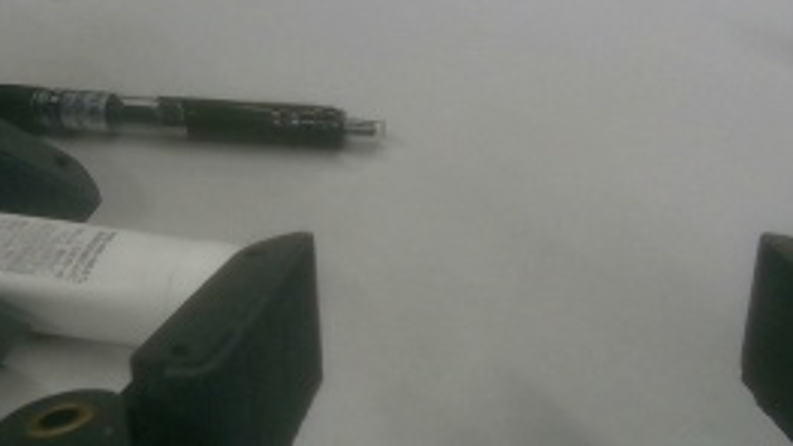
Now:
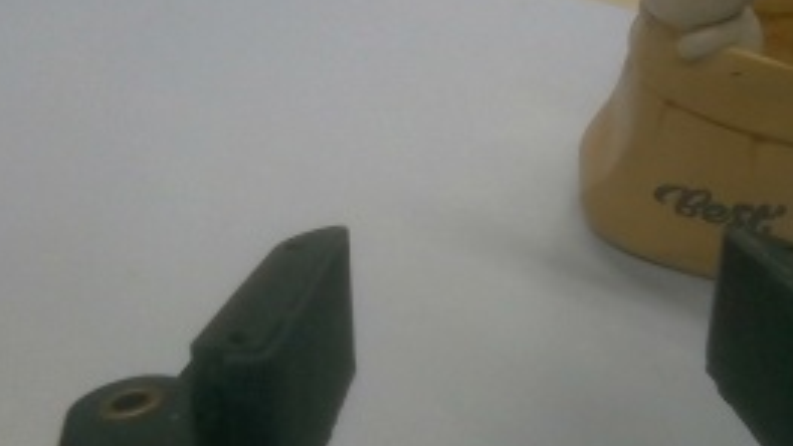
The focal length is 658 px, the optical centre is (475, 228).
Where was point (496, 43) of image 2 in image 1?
out of view
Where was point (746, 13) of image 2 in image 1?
out of view
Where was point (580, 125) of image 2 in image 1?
out of view
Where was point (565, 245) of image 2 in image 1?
out of view
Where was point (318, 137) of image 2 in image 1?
out of view
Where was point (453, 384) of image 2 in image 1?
[775, 154]
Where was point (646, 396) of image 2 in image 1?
out of view
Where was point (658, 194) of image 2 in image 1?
out of view
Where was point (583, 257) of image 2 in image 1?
out of view
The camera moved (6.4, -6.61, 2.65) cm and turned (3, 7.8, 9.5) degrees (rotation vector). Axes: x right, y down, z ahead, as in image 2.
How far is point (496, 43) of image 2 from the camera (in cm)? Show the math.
In image 1: out of view, so can't triangulate
Estimated depth ~ 29.7 cm
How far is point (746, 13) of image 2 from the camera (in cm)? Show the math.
In image 1: out of view, so can't triangulate
Estimated depth ~ 15.2 cm
